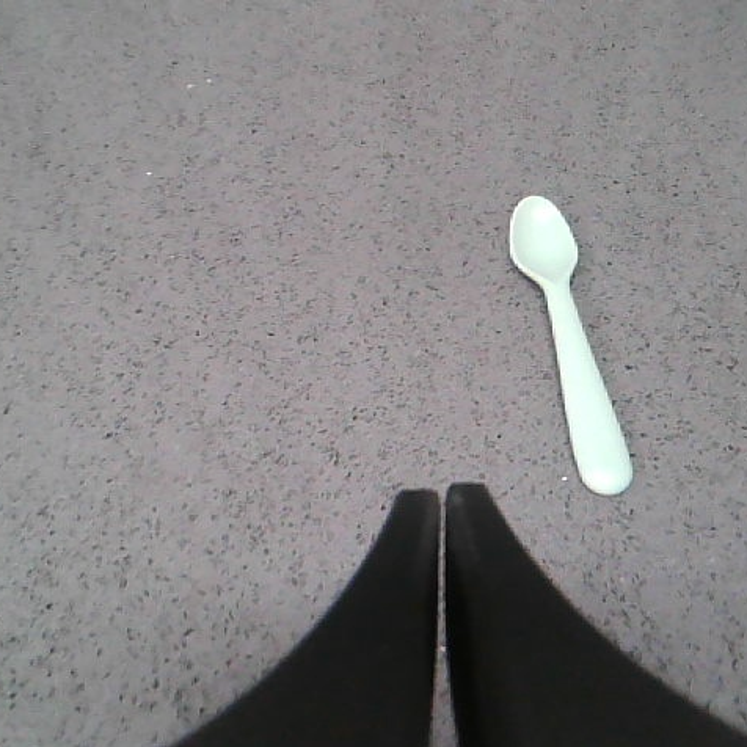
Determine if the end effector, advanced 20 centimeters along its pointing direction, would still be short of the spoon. yes
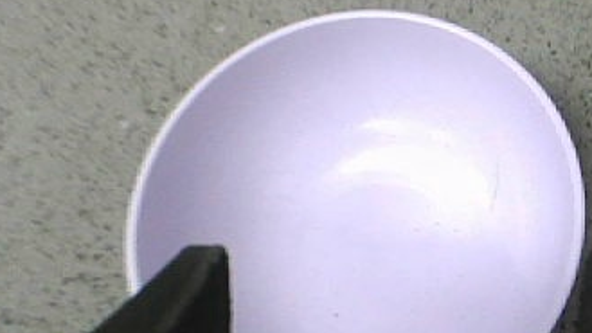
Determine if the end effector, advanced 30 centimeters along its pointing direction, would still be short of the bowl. no
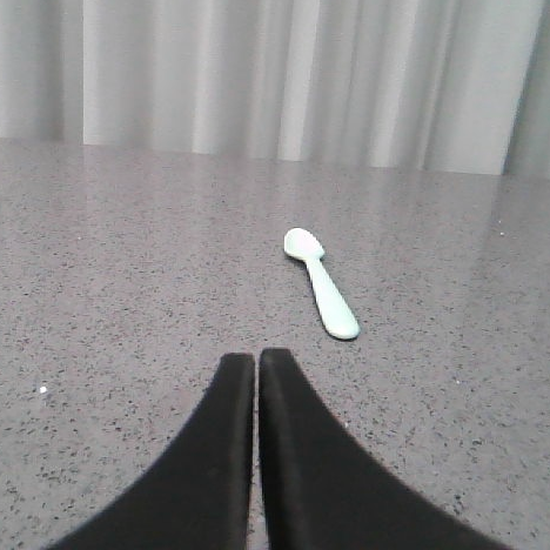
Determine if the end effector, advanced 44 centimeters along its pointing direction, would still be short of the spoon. no
